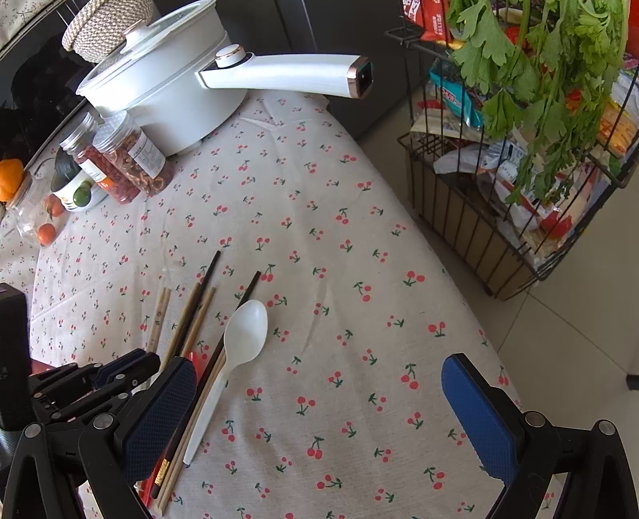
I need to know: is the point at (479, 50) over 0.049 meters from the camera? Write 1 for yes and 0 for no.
1
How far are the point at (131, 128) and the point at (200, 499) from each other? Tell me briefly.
distance from the point at (131, 128) to the point at (200, 499) is roughly 0.403 meters
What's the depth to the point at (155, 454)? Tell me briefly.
From the viewpoint of this photo, the point at (155, 454) is 0.065 meters away.
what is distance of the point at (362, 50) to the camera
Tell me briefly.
The camera is separated from the point at (362, 50) by 0.516 meters.
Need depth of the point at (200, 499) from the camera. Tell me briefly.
The depth of the point at (200, 499) is 0.183 meters.
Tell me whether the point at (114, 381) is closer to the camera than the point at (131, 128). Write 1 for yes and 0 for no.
1
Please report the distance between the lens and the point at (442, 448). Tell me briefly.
The z-distance from the camera to the point at (442, 448) is 0.166 meters.
